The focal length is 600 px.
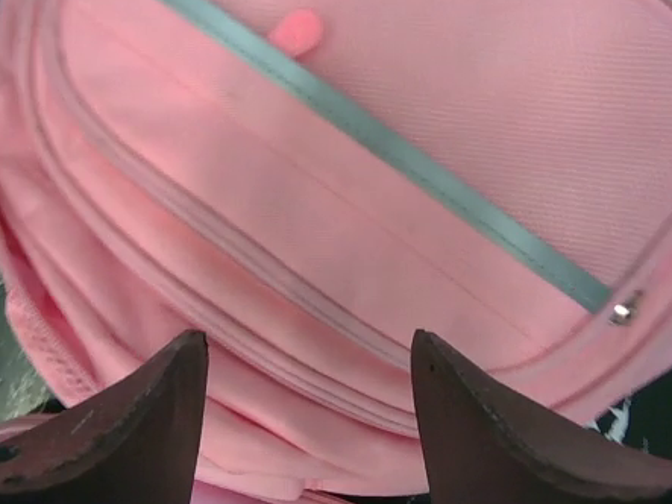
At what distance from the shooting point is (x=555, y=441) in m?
0.081

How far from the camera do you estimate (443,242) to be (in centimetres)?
19.7

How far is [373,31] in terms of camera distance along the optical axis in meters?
0.197

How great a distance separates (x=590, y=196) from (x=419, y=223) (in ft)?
0.191

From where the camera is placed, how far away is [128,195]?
0.199 m

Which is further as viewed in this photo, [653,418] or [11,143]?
[653,418]

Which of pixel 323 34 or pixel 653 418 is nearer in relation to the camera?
pixel 323 34

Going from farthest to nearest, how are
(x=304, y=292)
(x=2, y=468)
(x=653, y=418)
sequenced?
(x=653, y=418), (x=304, y=292), (x=2, y=468)

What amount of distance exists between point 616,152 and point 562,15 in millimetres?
49

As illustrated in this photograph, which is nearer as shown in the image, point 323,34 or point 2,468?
point 2,468

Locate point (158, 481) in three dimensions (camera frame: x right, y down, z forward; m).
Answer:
(-0.029, 0.037, 0.096)

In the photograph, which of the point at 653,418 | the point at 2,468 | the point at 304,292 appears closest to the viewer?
the point at 2,468

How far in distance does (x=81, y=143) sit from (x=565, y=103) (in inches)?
6.44

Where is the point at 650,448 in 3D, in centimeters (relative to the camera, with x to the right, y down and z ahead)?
(14.7, 9.2, 28.3)

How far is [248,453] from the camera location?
0.676ft

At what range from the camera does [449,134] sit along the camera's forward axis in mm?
198

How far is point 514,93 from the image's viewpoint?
19.8 centimetres

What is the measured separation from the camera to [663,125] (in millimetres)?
200

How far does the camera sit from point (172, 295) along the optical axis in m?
0.202

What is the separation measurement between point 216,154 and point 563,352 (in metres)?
0.133

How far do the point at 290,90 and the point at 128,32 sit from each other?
2.31 inches

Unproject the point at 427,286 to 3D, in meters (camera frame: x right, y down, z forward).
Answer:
(0.030, 0.011, 0.198)

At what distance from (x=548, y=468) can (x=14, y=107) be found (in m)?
0.205
